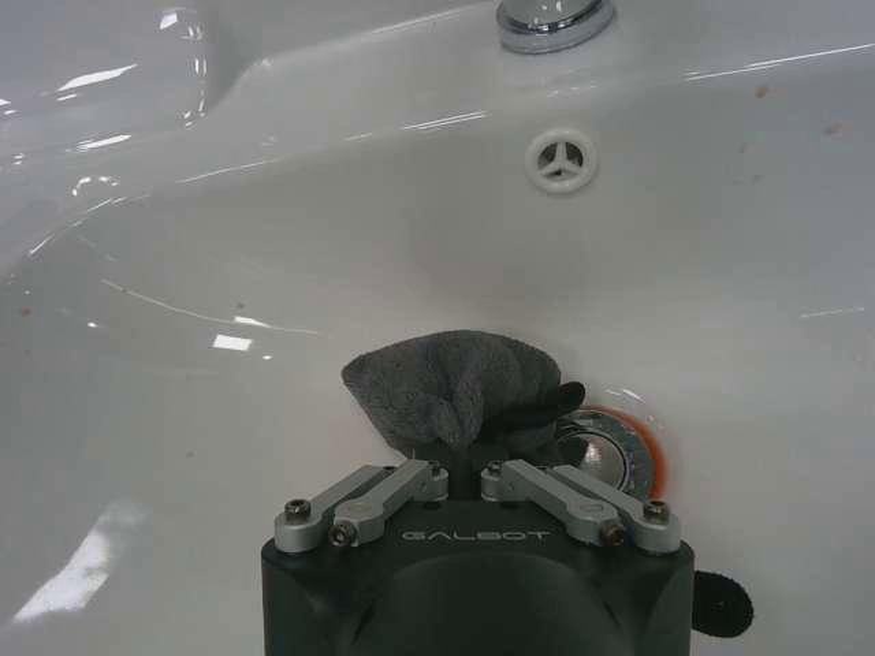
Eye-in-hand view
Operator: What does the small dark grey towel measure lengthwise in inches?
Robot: 4.0
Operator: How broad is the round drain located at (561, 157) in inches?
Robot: 1.1
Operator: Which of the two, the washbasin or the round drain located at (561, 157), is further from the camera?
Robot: washbasin
